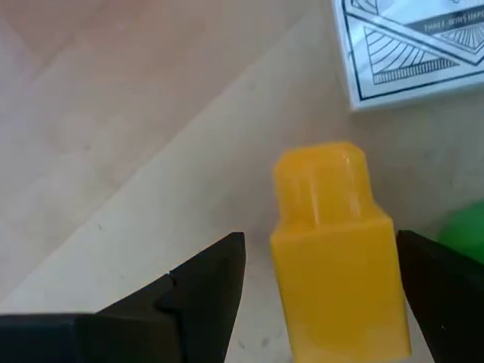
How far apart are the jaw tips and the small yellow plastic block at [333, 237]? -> The gap is 3.2 centimeters.
